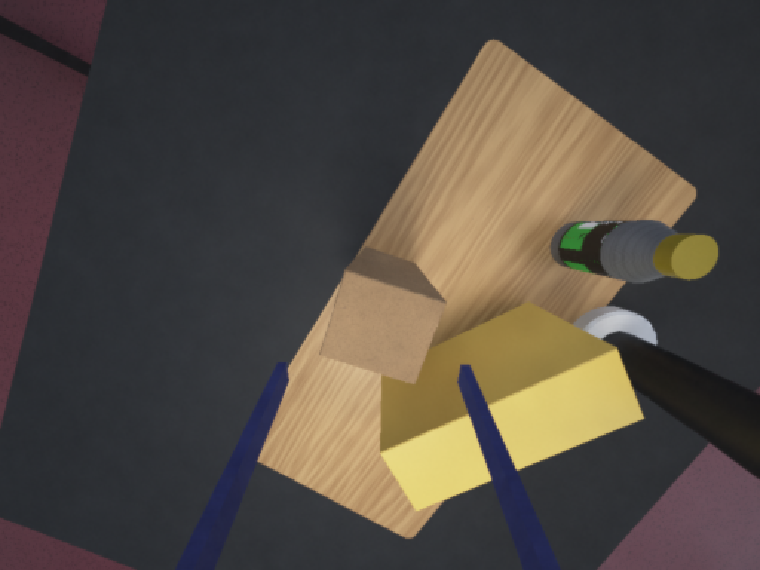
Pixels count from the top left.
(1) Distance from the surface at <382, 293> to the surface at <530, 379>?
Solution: Around 144 mm
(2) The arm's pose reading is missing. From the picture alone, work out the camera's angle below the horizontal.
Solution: Around 78°
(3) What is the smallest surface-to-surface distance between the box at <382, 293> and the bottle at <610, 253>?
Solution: Around 148 mm
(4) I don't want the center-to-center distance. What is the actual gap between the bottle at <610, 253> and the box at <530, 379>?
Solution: Around 51 mm
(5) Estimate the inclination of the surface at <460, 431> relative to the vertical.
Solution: Around 90°
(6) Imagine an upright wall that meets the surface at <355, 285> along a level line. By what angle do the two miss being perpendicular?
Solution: Around 0°
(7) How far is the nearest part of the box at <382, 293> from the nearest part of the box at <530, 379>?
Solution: Around 65 mm
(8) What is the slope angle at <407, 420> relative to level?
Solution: Around 90°
